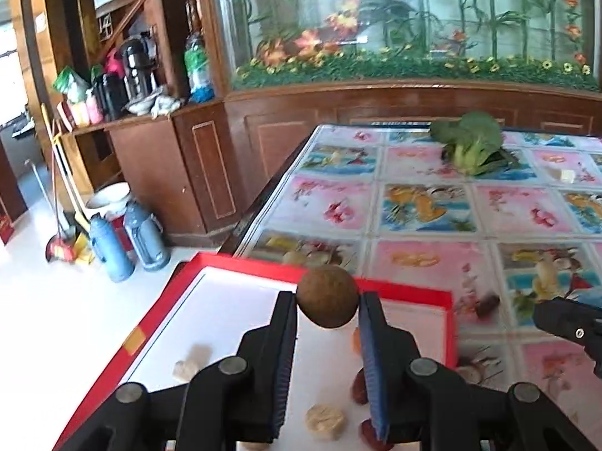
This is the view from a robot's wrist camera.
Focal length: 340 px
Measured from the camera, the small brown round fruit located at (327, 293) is 11 centimetres away.
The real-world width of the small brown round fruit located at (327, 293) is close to 2 centimetres.
